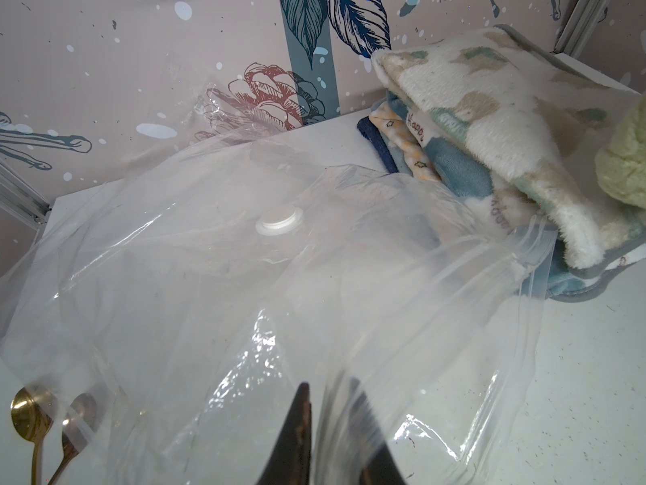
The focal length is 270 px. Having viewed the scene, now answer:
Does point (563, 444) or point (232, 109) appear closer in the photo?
point (563, 444)

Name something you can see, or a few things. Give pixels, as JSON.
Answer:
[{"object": "vacuum bag", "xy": [192, 294]}]

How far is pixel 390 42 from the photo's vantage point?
1.788 feet

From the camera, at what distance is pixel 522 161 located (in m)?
0.241

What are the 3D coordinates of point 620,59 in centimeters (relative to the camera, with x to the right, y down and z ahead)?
(63.8, -36.7, 56.8)

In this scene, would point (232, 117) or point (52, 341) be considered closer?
point (52, 341)

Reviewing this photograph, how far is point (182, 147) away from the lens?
1.816 ft

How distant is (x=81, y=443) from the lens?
0.291 m

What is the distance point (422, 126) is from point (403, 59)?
0.080 metres

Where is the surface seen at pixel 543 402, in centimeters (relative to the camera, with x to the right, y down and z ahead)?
(21.7, 14.7, 26.8)

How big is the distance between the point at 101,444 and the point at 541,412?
17.46 inches

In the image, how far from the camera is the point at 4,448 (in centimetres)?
29.6

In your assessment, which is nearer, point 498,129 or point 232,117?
point 498,129

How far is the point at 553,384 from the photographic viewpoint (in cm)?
27.5

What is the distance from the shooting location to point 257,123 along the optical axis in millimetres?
562

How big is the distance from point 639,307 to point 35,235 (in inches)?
37.22

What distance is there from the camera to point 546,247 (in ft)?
0.751

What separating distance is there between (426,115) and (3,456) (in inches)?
22.99
